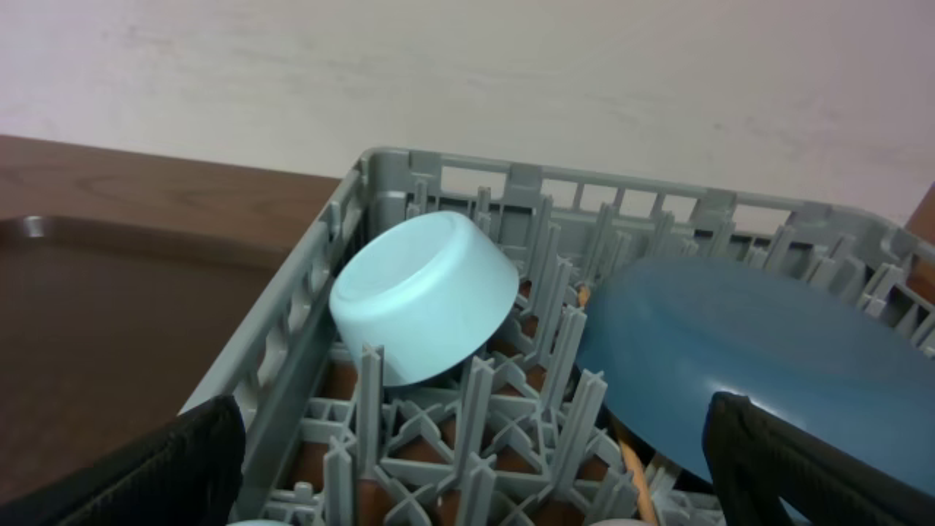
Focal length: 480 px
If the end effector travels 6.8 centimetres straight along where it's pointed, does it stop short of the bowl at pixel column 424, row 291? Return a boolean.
True
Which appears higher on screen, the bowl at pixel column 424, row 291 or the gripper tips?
The bowl at pixel column 424, row 291
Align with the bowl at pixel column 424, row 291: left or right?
left
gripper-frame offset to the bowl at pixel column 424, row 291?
Left 2.0 centimetres, down 4.3 centimetres, forward 14.0 centimetres
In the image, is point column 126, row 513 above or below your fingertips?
Below
